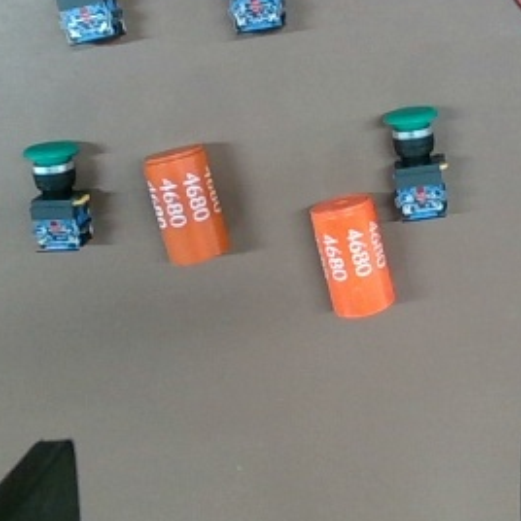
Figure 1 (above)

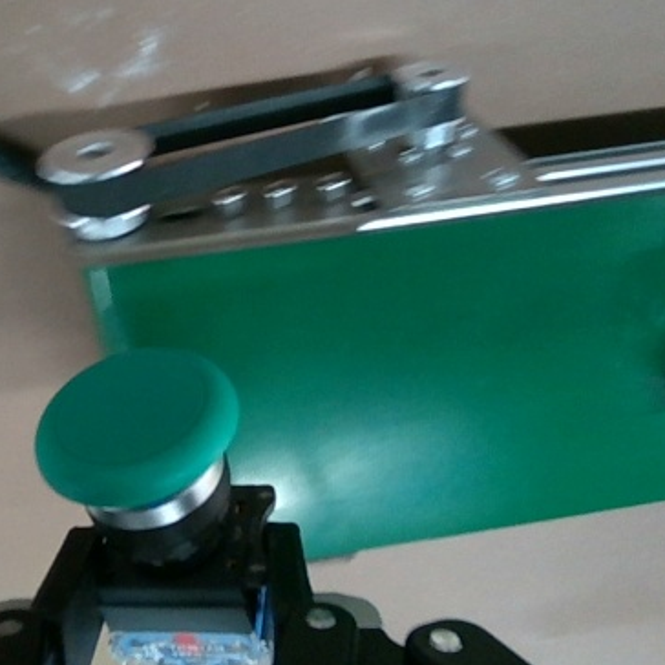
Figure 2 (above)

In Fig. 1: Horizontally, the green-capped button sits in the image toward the right.
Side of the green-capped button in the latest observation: left.
